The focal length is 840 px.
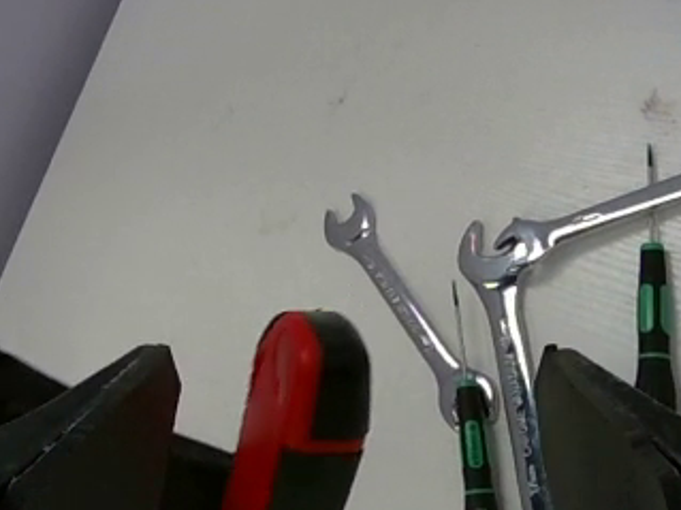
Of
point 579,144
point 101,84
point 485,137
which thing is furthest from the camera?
point 101,84

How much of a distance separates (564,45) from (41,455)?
0.38 metres

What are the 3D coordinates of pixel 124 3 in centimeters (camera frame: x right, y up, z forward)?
(-17.7, 20.7, 69.0)

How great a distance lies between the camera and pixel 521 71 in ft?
1.41

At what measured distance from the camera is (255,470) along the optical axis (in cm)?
17.1

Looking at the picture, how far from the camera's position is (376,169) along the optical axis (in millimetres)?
469

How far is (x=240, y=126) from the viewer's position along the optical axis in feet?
1.81

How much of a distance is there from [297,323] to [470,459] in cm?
23.0

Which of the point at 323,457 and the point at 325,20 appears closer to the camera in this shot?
the point at 323,457

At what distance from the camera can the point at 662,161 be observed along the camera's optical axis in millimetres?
369

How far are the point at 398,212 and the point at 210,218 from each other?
0.15 m

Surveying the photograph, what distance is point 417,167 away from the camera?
0.45 m

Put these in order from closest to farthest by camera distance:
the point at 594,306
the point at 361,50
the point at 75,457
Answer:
the point at 75,457, the point at 594,306, the point at 361,50

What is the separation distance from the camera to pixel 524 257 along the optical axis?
391 millimetres

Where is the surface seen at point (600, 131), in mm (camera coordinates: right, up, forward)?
(122, 58, 391)

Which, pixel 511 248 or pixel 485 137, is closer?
pixel 511 248

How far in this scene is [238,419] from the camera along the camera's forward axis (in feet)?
1.57

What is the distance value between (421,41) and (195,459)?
330 mm

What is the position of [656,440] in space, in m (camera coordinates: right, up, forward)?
(0.036, -0.021, 0.096)

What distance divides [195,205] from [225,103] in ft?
0.24

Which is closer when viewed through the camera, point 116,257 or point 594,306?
point 594,306

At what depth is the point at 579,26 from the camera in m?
0.42

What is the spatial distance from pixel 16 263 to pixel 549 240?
0.46 metres
